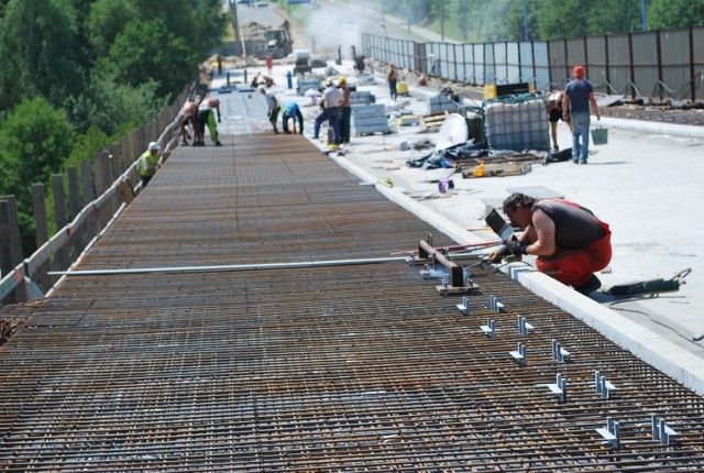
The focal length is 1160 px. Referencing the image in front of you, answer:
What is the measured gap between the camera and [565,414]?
658 cm

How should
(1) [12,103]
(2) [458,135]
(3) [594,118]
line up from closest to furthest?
(2) [458,135] < (3) [594,118] < (1) [12,103]

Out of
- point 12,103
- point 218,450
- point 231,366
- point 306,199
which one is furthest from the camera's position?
point 12,103

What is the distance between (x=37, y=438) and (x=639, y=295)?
5.84m

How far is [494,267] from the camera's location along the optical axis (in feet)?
34.8

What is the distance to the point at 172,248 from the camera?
13047 mm

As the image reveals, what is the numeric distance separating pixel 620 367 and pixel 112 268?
6.02 metres

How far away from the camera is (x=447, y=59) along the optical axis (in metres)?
71.1

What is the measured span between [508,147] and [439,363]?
18.4 meters

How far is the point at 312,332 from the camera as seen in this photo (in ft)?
28.5

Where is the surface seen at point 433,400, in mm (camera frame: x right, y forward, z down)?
(491, 6922, 985)

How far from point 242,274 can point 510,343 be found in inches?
150

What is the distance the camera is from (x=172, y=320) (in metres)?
9.29

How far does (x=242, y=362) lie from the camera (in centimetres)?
793

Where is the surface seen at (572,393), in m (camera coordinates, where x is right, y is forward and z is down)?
(1.32, 6.92, 0.94)

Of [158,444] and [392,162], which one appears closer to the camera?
[158,444]

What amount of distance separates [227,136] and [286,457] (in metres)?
32.2

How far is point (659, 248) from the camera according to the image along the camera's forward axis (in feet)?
41.7

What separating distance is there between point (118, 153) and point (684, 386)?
21.7 m

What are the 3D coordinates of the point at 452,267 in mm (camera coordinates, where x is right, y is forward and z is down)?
(848, 9742, 264)

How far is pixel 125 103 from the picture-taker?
2771 inches

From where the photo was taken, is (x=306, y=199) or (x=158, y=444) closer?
(x=158, y=444)

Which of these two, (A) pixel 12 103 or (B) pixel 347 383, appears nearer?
(B) pixel 347 383
